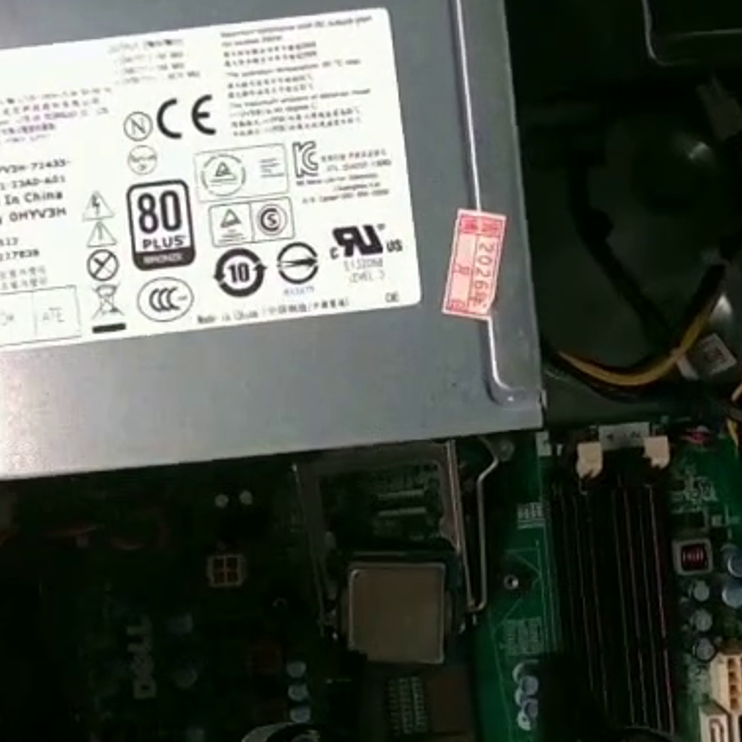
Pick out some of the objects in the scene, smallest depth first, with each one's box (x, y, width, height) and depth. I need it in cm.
yellow wire: [557, 291, 163, 96]; 19.8 cm
silver CPU chip: [345, 561, 103, 102]; 23.6 cm
black RAM slot: [548, 455, 127, 277]; 24.5 cm

